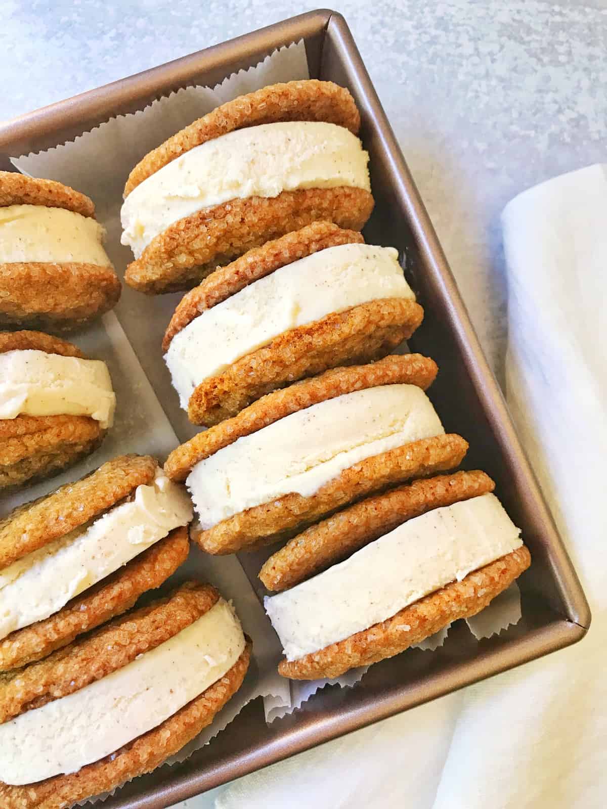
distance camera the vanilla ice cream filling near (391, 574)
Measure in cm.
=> 26.3 centimeters
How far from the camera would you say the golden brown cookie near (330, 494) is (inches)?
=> 10.3 inches
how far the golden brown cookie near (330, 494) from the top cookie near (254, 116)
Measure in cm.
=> 10.6 centimeters
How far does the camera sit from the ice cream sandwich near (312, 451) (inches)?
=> 10.3 inches
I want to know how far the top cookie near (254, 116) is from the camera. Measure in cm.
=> 27.8 centimeters
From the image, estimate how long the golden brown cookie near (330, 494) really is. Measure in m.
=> 0.075 meters
